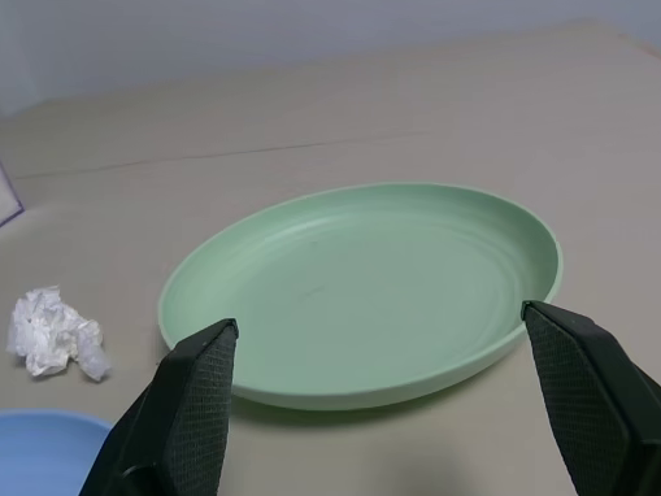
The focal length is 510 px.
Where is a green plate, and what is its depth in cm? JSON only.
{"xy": [372, 296], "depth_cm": 26.3}
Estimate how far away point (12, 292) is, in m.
0.337
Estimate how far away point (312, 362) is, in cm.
22.7
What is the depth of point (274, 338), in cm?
24.5
